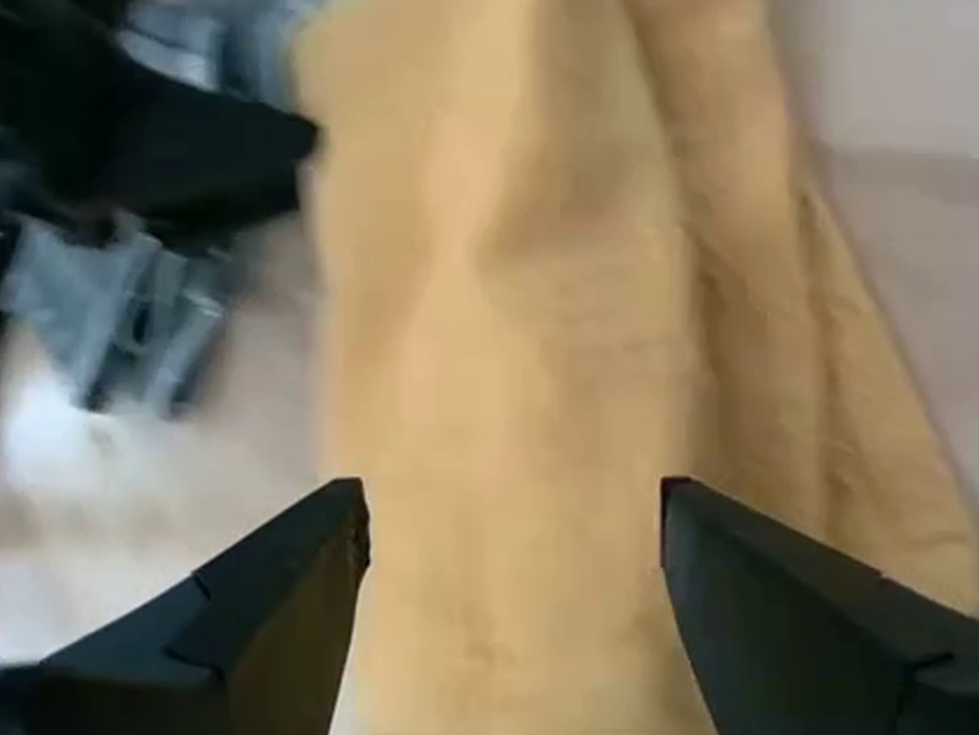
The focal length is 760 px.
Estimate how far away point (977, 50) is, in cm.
15.6
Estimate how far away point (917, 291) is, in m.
0.157
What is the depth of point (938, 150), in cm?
15.9
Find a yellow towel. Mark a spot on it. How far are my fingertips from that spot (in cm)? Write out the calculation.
Where the fingertips would meet: pixel (521, 520), depth ≈ 10.9 cm
Yellow towel: pixel (566, 391), depth ≈ 17.4 cm
Ahead = object depth - fingertip depth = 17.4 - 10.9 = 6.5 cm
Right of the fingertips ≈ 1.7 cm
Down from the fingertips ≈ -1.8 cm
Distance = √(ahead² + right² + down²) = √(6.5² + 1.7² + (-1.8)²) = 7.0 cm
